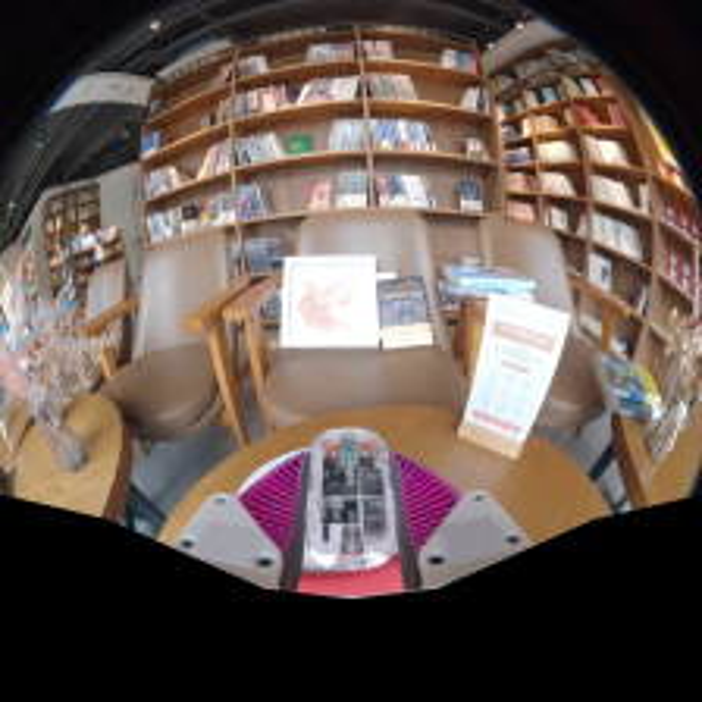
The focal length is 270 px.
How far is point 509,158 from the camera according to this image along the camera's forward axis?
2.369 meters

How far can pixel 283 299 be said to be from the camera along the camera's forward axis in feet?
2.788

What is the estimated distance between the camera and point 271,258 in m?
1.748

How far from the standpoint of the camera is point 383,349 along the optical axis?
81.4 centimetres

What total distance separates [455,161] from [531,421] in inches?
73.66

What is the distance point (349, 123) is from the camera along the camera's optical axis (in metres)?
1.268

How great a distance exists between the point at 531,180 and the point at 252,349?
3454 millimetres

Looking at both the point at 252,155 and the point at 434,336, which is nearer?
the point at 434,336

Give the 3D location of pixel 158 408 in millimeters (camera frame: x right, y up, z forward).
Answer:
(-517, -158, 586)

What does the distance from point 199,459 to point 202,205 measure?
1740 mm

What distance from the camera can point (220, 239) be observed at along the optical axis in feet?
2.932

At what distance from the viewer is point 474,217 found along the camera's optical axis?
179.3cm

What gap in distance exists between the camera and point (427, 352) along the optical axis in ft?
2.563

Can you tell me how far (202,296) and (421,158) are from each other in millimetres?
1600

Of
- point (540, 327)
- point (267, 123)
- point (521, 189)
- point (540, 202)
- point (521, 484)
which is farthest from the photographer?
point (521, 189)

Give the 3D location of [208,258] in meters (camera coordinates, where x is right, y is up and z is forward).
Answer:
(-0.540, 0.346, 0.896)

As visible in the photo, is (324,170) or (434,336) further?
(324,170)

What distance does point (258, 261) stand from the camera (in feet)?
5.769

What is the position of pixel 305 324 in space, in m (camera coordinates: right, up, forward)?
(-0.142, 0.080, 0.846)

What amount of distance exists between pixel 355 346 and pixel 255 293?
0.338 m

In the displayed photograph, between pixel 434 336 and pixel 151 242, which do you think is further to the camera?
pixel 151 242

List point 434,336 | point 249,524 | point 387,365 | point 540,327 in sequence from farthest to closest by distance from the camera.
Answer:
point 434,336, point 387,365, point 540,327, point 249,524

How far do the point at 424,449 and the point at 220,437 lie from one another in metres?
1.019
